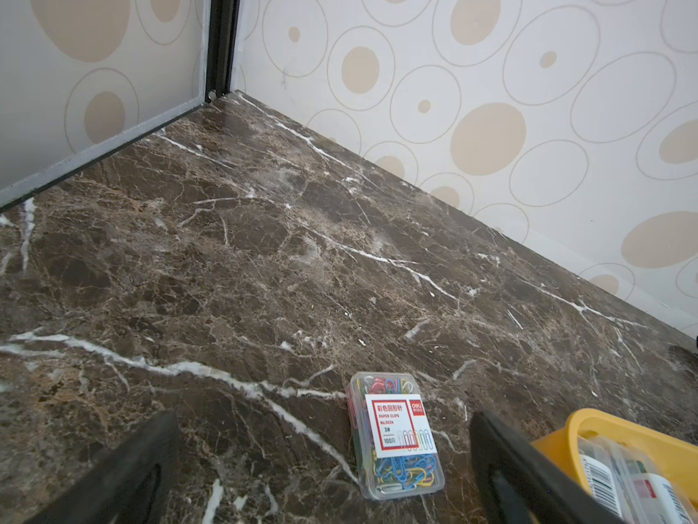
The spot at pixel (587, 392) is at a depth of 352 millimetres.
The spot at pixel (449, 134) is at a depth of 487 millimetres.
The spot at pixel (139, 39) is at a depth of 318 millimetres.
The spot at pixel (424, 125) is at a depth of 485 millimetres.
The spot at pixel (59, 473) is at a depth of 131 millimetres.
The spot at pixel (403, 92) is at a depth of 462 millimetres.
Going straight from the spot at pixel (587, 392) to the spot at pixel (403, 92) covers 435 millimetres.
